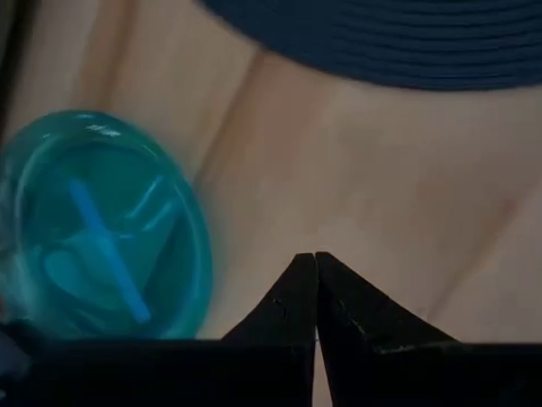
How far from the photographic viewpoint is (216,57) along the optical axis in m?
0.185

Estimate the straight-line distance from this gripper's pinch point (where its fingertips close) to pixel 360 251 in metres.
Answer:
0.076

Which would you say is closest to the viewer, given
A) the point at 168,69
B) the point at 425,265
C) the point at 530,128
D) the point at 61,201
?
the point at 530,128

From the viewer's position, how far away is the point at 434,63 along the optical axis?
0.501 feet

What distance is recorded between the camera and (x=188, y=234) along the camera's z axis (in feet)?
0.675

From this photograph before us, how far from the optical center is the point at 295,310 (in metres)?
0.068

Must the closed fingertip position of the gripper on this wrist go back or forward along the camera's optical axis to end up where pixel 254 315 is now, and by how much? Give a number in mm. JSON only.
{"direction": "back", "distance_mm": 43}

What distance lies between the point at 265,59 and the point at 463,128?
0.096 metres

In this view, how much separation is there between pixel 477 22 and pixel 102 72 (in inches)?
7.45

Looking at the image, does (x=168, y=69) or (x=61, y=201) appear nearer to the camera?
(x=168, y=69)

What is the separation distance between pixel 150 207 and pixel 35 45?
0.389ft

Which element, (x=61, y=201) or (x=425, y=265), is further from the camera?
(x=61, y=201)

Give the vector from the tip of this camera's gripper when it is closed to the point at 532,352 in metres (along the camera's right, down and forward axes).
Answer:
(0.011, -0.006, -0.075)

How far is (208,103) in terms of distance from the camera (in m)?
0.191

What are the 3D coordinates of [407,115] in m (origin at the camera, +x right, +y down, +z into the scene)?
(0.061, -0.039, 0.161)

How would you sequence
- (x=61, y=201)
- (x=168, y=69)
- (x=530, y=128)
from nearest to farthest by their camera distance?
(x=530, y=128) < (x=168, y=69) < (x=61, y=201)

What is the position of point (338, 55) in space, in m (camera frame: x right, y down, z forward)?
(0.030, -0.067, 0.164)

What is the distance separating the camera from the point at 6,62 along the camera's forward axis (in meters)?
0.224

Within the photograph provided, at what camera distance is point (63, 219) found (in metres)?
0.232

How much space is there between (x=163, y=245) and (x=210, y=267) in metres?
0.031

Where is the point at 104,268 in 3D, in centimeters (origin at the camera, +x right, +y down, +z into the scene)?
(-10.3, 4.0, 22.8)

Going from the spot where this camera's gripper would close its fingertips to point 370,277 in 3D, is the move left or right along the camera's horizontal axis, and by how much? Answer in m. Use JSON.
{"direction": "right", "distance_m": 0.035}

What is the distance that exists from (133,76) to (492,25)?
17.4cm

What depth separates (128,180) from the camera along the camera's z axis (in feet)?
0.698

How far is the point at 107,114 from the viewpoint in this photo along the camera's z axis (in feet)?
0.693

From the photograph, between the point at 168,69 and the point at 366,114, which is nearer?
the point at 366,114
